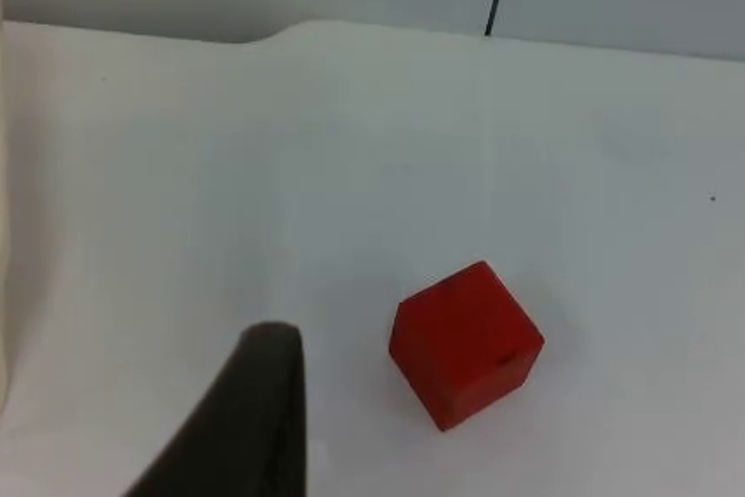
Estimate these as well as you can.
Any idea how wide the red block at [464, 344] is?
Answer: 6.8 centimeters or so.
